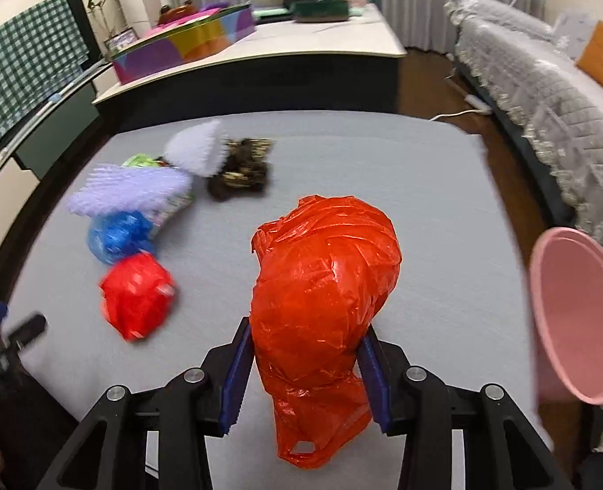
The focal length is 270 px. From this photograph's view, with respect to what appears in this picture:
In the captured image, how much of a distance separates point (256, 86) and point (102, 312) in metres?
0.362

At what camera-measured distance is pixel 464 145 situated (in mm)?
307

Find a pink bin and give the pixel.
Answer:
[579, 317]

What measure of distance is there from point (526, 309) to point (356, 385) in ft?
0.629

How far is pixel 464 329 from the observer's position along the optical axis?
0.180m

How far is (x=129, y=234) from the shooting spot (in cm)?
21.8

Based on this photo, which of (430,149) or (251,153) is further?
(430,149)

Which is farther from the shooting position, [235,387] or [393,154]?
[393,154]

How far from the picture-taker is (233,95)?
374mm

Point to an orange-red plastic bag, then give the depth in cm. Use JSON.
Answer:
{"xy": [324, 295], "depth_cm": 8.7}

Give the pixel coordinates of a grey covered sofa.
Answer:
[570, 122]

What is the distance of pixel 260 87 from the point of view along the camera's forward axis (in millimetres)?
357

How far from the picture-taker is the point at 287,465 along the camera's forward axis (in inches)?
5.51

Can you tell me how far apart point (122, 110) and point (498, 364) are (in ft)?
2.201

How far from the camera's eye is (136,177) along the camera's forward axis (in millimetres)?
247

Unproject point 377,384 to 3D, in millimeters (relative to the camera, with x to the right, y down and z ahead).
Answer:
(23, 42, 73)

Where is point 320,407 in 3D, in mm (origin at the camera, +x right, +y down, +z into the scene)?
(8, 68, 101)

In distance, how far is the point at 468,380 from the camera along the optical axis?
0.156 m

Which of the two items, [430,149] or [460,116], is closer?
[430,149]

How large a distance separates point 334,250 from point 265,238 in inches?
1.40
